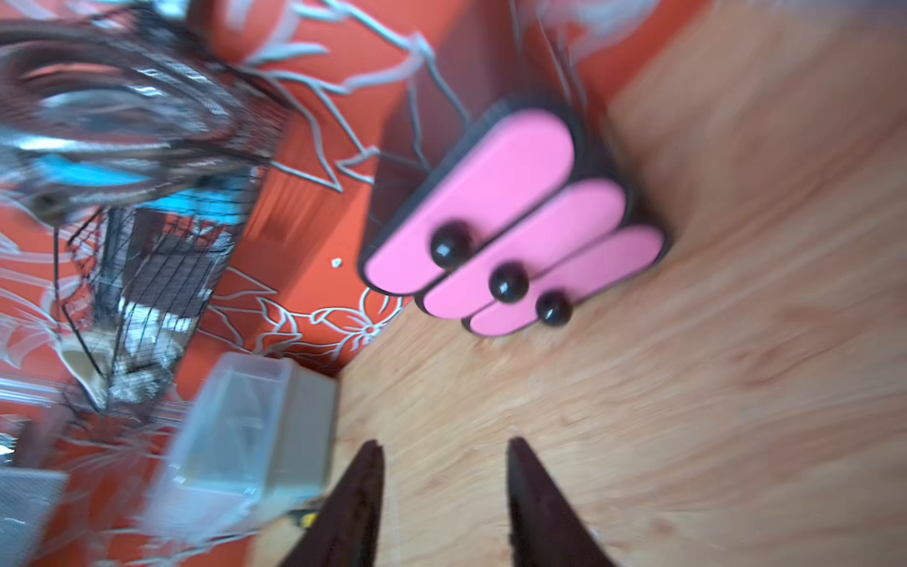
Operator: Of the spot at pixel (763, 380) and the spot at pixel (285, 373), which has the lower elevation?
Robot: spot at pixel (763, 380)
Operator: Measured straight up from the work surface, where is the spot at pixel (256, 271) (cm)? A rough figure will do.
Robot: 22
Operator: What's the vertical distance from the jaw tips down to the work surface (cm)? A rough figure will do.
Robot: 18
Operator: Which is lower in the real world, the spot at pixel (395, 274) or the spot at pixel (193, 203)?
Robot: spot at pixel (395, 274)
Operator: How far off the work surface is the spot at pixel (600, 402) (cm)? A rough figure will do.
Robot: 0
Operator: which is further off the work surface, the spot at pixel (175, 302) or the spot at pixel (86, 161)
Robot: spot at pixel (86, 161)
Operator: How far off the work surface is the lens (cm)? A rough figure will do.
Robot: 25
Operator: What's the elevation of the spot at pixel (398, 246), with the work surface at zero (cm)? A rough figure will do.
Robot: 17
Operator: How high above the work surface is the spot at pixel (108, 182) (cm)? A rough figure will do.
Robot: 34
